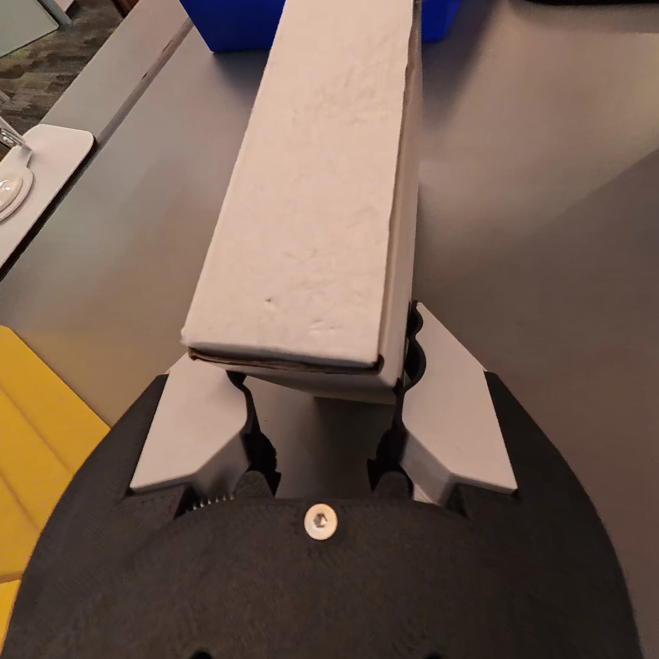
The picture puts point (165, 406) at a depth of three inches.
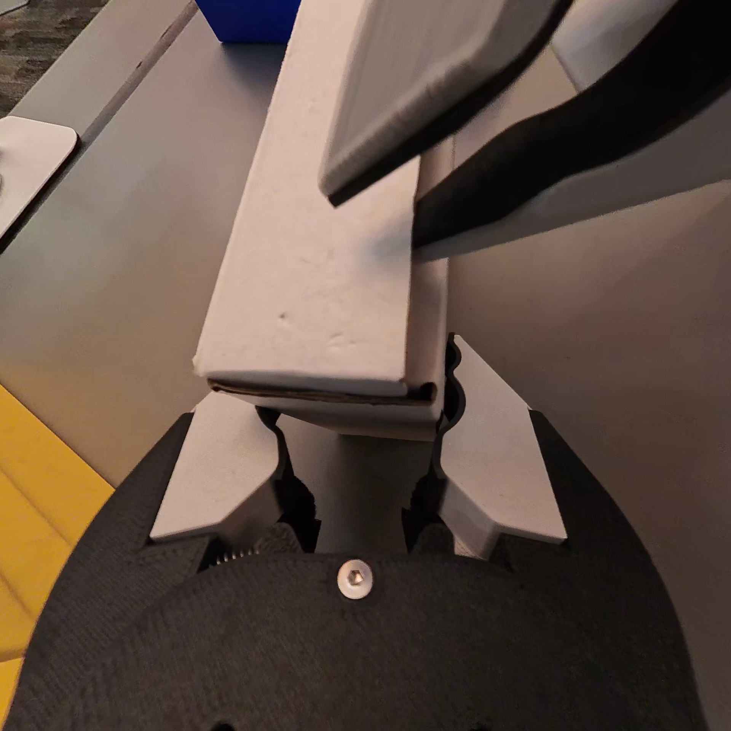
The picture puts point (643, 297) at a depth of six inches.
